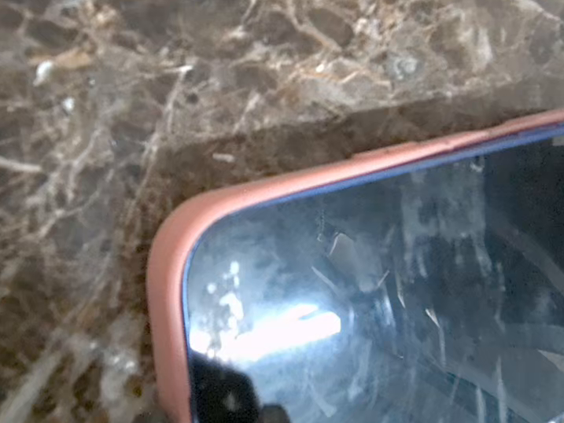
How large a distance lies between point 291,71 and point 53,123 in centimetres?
5.1

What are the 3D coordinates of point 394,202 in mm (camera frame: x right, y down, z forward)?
(22, -3, 113)

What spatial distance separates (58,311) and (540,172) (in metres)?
0.116

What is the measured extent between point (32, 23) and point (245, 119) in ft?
0.143

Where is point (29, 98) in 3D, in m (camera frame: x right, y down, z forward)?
(-0.041, -0.017, 0.080)

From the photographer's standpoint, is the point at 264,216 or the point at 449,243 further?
the point at 449,243

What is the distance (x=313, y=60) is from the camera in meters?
0.114

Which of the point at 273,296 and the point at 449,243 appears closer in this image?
the point at 273,296

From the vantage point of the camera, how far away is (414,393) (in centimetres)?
12.5

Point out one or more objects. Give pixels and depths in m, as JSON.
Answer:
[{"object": "blue-edged phone", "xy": [399, 321], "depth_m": 0.119}]

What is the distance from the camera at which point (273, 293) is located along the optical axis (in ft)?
0.324

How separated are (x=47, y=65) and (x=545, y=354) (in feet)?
0.452

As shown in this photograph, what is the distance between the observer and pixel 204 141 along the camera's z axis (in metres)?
0.100

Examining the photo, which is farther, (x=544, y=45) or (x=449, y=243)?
(x=544, y=45)

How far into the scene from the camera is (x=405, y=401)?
0.123 m

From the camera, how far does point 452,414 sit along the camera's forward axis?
133 millimetres

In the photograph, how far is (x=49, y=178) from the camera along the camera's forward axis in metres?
0.084

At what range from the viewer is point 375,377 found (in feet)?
0.383
